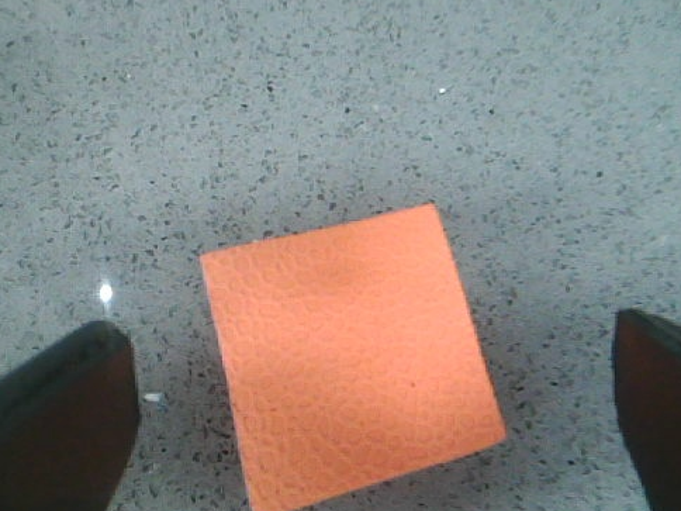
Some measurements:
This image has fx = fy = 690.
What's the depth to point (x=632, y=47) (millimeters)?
Close to 270 mm.
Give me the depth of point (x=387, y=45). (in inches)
It's 10.3 in away.
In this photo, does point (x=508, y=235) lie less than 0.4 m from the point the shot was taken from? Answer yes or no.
yes
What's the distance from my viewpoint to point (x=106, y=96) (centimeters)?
24.3 cm from the camera.
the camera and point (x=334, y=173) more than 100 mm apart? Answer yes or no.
yes
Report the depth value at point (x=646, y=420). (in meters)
Approximately 0.094 m.
